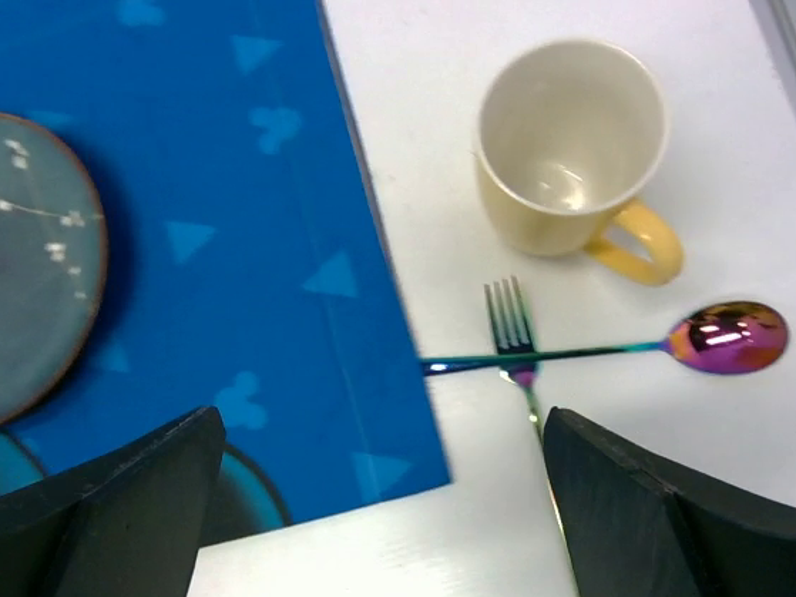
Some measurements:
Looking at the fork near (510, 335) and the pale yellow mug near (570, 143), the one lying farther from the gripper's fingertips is the pale yellow mug.
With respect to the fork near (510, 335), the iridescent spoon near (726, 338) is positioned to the right in the frame.
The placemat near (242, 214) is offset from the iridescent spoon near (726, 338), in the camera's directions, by 26.8 cm to the left, 7.9 cm up and 7.0 cm forward.
